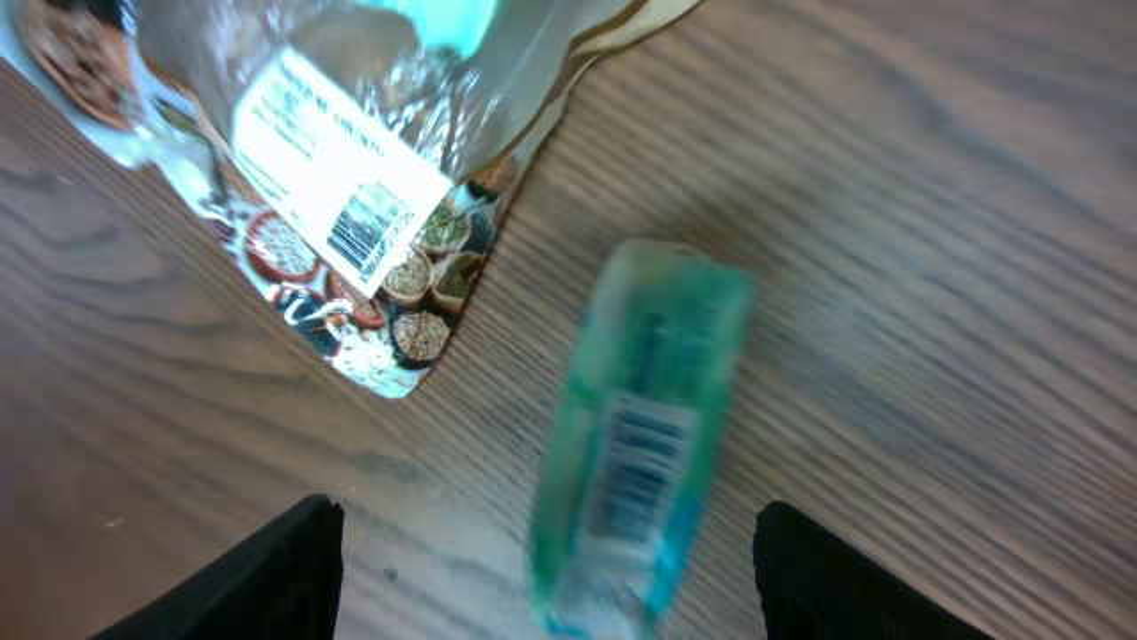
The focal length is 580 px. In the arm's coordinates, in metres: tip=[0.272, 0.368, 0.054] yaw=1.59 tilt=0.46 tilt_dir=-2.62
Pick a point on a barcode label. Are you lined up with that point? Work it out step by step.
Barcode label: pixel (642, 468)
Spot straight below the gripper: (579, 500)
Error right in the image ≈ 0.011 m
Error up in the image ≈ 0.006 m
Image right, in the arm's axes = (cos(yaw), sin(yaw)) = (cos(1.59), sin(1.59)) = (-0.019, 1.000)
Image up, in the arm's axes = (-sin(yaw), cos(yaw)) = (-1.000, -0.019)
Move = error right × image right + error up × image up = 0.011 × (-0.019, 1.000) + 0.006 × (-1.000, -0.019) = (-0.006, 0.011) m
Target = tip + move = (0.272, 0.368) + (-0.006, 0.011) = (0.266, 0.379) m
Distance to move = √((-0.006)² + 0.011²) = 0.013 m
Lined up (within 0.02 m)? 0.013 < 0.02, so yes
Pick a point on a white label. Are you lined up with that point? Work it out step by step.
White label: pixel (333, 169)
Spot straight below the gripper: (579, 500)
Error right in the image ≈ -0.063 m
Error up in the image ≈ 0.067 m
Image right, in the arm's axes = (cos(yaw), sin(yaw)) = (cos(1.59), sin(1.59)) = (-0.019, 1.000)
Image up, in the arm's axes = (-sin(yaw), cos(yaw)) = (-1.000, -0.019)
Move = error right × image right + error up × image up = -0.063 × (-0.019, 1.000) + 0.067 × (-1.000, -0.019) = (-0.066, -0.064) m
Target = tip + move = (0.272, 0.368) + (-0.066, -0.064) = (0.206, 0.304) m
Distance to move = √((-0.066)² + (-0.064)²) = 0.092 m
Lined up (within 0.02 m)? 0.092 ≥ 0.02, so no
